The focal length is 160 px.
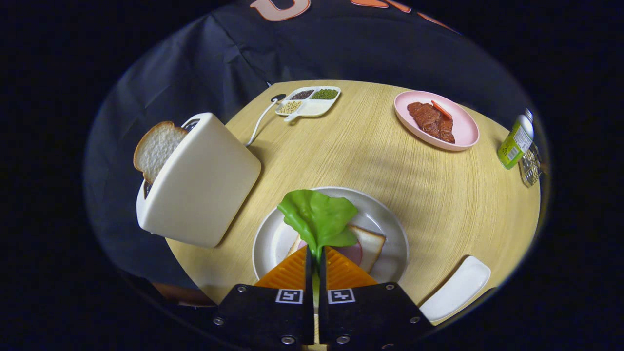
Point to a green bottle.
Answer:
(516,141)

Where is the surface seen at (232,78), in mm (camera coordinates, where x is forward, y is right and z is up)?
(658, -496, 704)

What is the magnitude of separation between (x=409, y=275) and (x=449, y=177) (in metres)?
0.193

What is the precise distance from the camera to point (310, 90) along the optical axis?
0.425m

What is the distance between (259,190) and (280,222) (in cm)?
10.1

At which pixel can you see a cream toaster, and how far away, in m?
(200,180), 0.184 m

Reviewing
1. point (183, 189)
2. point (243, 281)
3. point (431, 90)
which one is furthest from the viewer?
point (431, 90)

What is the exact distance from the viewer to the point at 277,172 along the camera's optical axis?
0.305 metres

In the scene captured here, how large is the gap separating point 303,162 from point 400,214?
7.90 inches

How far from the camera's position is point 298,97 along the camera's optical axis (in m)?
0.421

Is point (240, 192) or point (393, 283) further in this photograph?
point (240, 192)

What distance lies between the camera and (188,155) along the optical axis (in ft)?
0.506

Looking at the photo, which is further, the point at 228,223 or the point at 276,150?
the point at 276,150

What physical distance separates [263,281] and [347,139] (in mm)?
298

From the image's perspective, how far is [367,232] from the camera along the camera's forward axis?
0.604 feet

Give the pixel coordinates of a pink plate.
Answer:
(462,132)

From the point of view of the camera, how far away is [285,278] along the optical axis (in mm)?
87

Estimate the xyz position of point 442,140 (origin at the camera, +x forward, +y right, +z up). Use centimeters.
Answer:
(21.7, 23.2, 8.8)

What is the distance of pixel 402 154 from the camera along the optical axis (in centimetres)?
25.6

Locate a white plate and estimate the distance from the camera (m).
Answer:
[389,228], 0.182 m

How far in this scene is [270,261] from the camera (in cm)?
20.1

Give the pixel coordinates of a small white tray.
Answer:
(456, 288)

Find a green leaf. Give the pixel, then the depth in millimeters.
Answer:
(319,217), 152 millimeters
